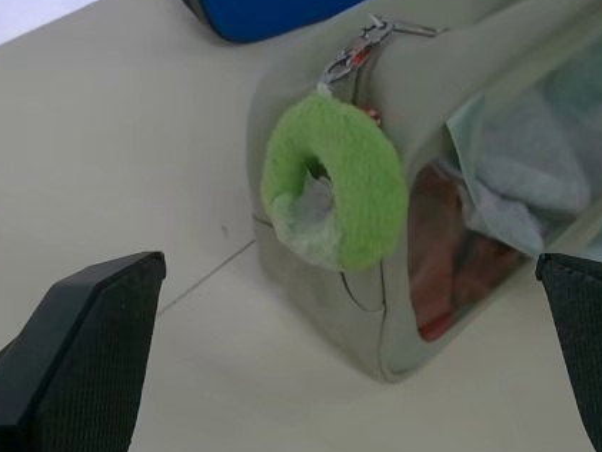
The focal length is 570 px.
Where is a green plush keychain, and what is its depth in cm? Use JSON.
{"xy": [336, 182], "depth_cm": 18.2}
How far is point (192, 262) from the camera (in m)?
0.342
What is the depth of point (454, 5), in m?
0.242
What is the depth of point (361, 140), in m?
0.175
